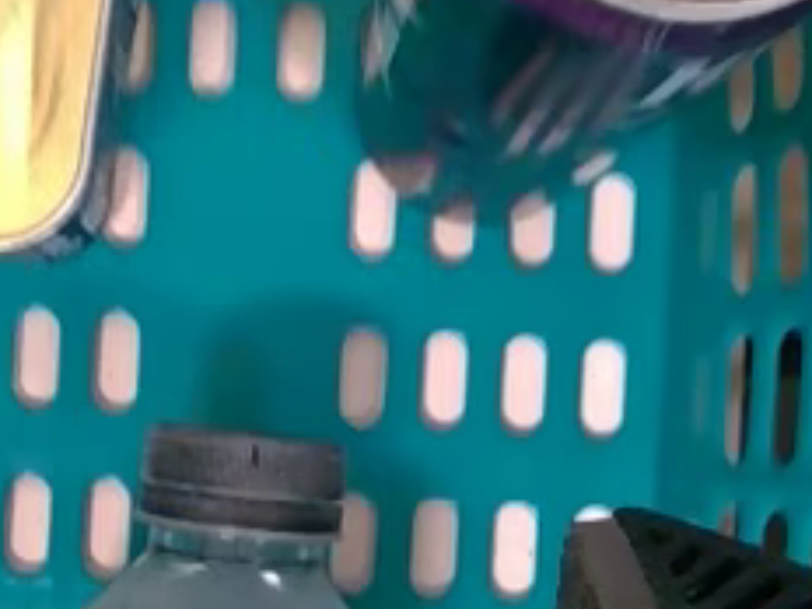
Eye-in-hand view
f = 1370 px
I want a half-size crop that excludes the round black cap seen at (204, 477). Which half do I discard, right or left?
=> left
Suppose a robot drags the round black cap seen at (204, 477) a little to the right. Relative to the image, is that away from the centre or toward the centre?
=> toward the centre
